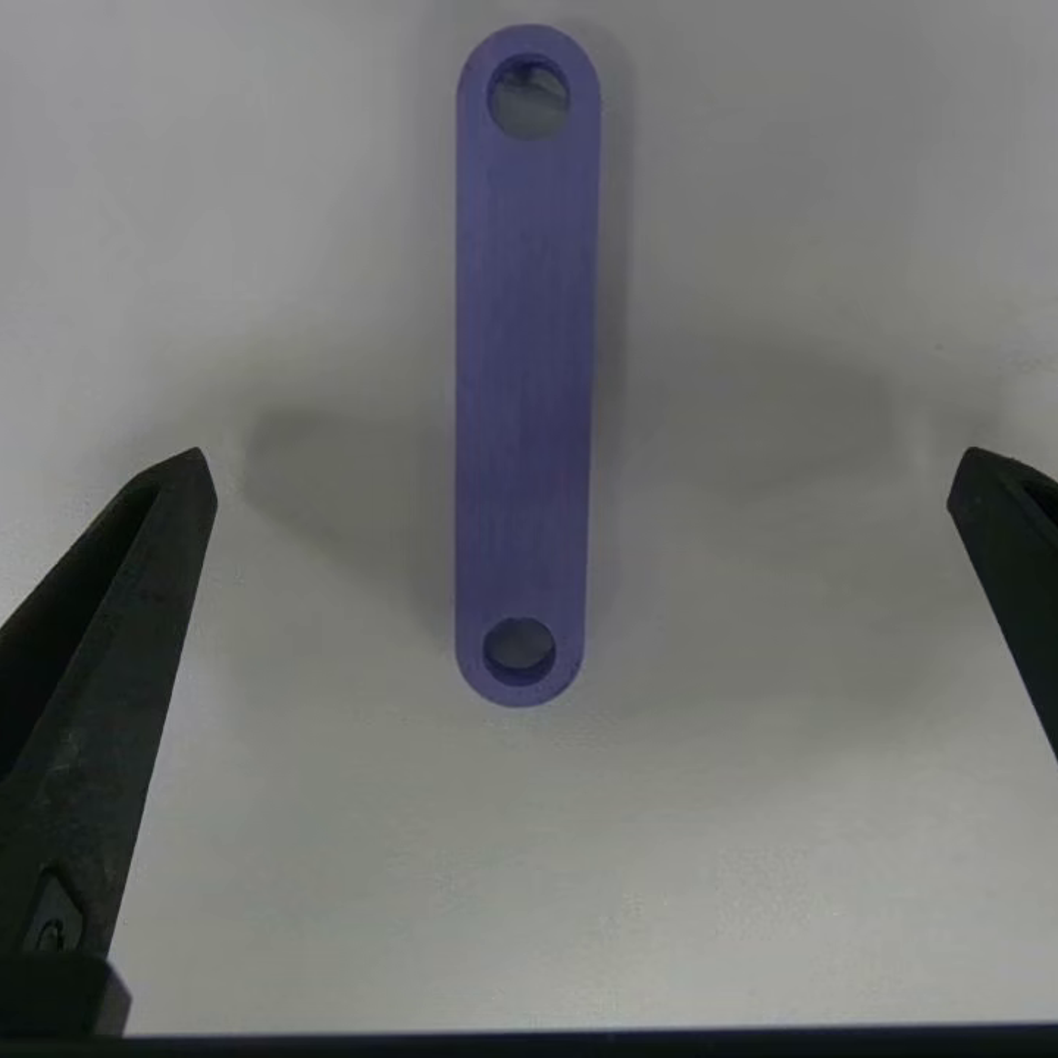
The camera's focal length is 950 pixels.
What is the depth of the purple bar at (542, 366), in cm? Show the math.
Actual size: about 1.8 cm
Endpoints: (456, 366), (596, 366)
Size in the image = 596 - 456 = 140 px
Depth = focal length * actual size / size in the image = 950 * 1.8 / 140 = 12.2 cm
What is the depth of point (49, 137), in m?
0.127
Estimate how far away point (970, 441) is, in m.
0.133
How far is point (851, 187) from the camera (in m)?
0.127
